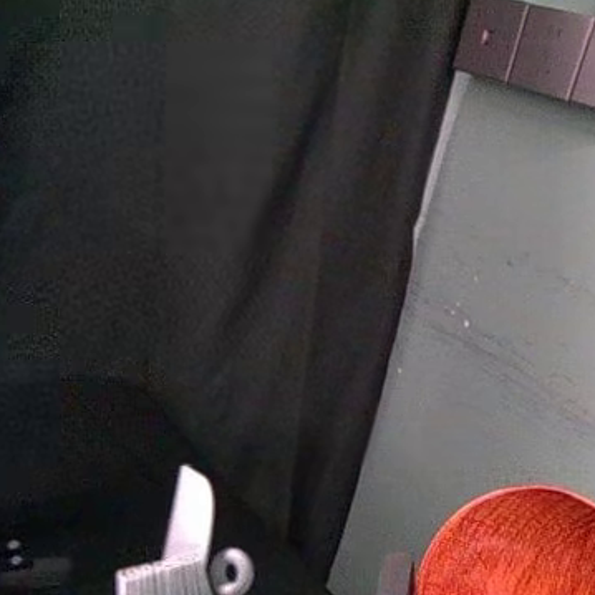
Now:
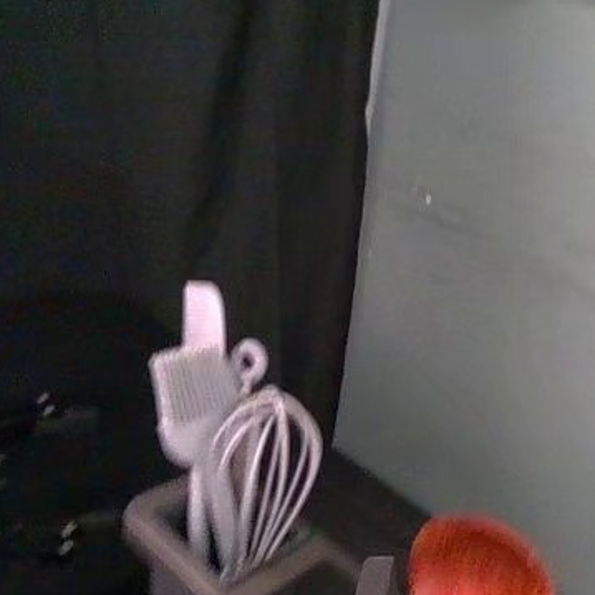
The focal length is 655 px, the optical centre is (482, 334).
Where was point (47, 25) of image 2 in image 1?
[114, 127]
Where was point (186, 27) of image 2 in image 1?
[248, 137]
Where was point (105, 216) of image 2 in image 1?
[138, 309]
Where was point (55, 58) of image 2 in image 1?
[116, 158]
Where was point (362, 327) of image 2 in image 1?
[382, 442]
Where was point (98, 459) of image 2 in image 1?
[76, 587]
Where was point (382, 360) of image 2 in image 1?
[398, 479]
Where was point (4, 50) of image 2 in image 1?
[68, 148]
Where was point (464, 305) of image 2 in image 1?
[491, 437]
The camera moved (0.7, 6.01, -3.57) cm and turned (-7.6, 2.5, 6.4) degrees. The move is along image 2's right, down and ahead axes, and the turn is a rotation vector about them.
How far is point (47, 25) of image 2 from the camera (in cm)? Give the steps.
Match in image 1: (114, 127)
Lens distortion: too large to triangulate
Estimated depth ≈ 65.7 cm
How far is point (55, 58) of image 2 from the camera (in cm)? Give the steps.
Match in image 1: (116, 158)
Lens distortion: too large to triangulate
Estimated depth ≈ 67.4 cm
